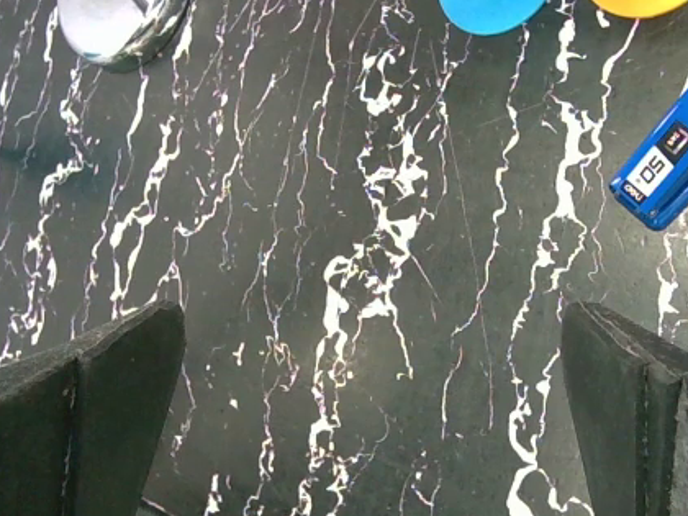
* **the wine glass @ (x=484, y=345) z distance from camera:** no wine glass in view
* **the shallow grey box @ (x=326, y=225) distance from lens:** no shallow grey box in view
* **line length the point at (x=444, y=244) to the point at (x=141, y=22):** 30.6 centimeters
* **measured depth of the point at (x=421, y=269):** 38.2 centimeters
